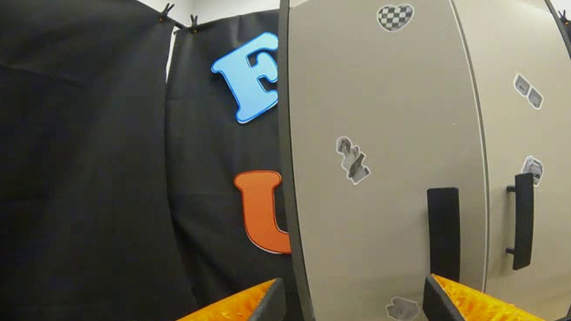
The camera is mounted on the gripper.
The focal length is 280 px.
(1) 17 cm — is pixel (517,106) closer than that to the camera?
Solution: nope
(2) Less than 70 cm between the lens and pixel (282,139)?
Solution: yep
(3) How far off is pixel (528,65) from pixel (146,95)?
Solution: about 99.3 cm
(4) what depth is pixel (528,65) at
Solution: about 22.3 cm
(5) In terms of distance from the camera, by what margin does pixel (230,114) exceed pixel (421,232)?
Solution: about 67.1 cm
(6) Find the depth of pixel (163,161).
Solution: about 88.4 cm
